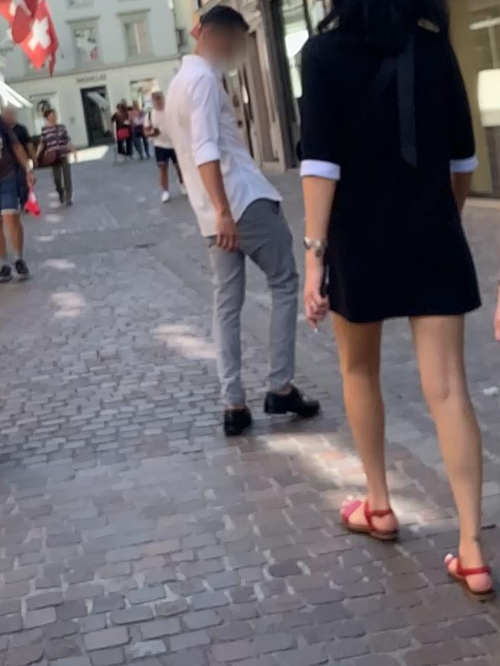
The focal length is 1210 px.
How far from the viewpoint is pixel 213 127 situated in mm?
4852

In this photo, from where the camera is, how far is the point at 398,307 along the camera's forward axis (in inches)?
124

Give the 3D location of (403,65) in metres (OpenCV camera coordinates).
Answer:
(0.39, -0.68, 3.01)

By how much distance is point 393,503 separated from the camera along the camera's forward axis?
3.83 m

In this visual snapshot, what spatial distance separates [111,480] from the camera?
435cm

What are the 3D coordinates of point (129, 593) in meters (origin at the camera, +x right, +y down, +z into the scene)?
(-0.33, 0.71, 3.37)

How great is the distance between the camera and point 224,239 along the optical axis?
483 cm

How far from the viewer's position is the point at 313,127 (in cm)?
300

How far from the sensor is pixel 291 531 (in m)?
3.71

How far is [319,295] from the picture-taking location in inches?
122

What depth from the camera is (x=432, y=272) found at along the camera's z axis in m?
3.12

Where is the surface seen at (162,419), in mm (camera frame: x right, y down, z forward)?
(-361, 353, 5043)
